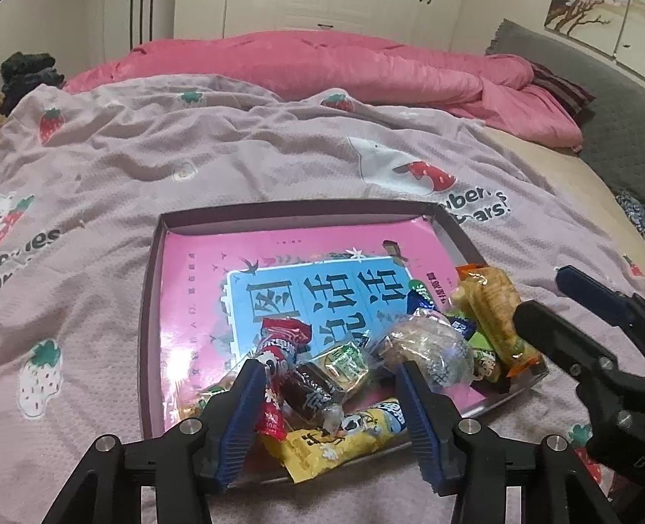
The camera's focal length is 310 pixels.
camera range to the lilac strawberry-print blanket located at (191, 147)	37 centimeters
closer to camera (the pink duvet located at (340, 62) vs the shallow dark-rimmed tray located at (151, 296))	the shallow dark-rimmed tray
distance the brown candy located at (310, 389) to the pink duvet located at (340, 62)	71 centimeters
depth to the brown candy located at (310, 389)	15 centimeters
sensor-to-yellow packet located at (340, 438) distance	14 centimeters
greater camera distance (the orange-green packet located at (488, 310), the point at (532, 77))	the point at (532, 77)
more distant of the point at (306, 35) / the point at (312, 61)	the point at (306, 35)
